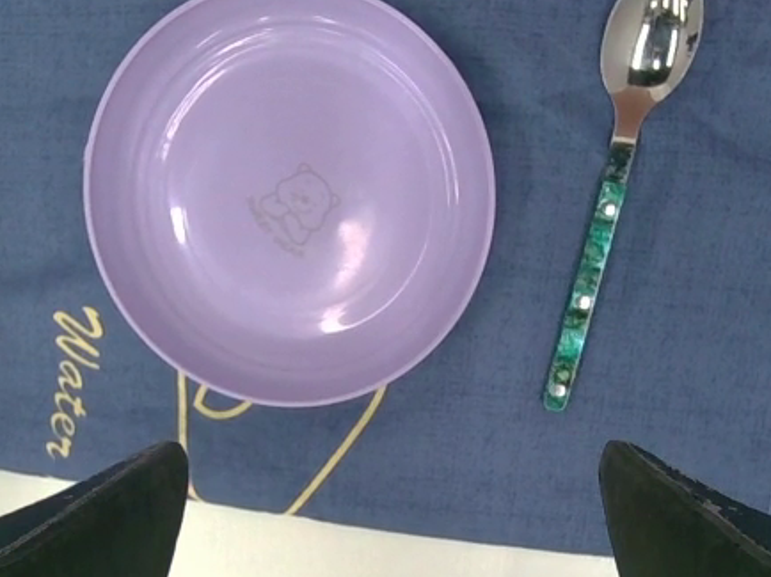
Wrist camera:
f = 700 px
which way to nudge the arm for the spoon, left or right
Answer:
right
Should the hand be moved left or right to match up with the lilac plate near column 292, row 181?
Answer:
left
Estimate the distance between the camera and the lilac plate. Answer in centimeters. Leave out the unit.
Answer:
35.1
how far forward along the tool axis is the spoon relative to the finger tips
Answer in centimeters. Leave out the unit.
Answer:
22.0
